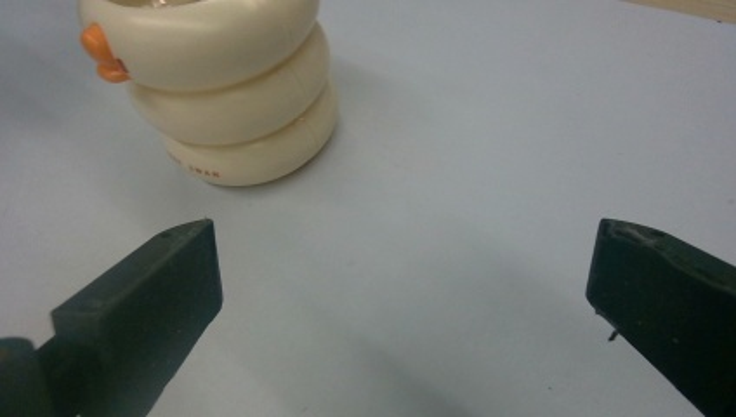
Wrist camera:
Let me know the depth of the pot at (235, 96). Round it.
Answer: The pot at (235, 96) sits about 16 centimetres away.
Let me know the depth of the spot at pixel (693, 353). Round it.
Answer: The spot at pixel (693, 353) sits about 7 centimetres away.
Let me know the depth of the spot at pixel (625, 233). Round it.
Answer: The spot at pixel (625, 233) sits about 8 centimetres away.
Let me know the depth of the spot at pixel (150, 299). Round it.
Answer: The spot at pixel (150, 299) sits about 7 centimetres away.
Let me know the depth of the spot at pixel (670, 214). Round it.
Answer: The spot at pixel (670, 214) sits about 18 centimetres away.
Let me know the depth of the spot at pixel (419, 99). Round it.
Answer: The spot at pixel (419, 99) sits about 24 centimetres away.
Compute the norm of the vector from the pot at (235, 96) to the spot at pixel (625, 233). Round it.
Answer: 15 centimetres
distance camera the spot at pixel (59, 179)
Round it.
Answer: Approximately 23 centimetres.
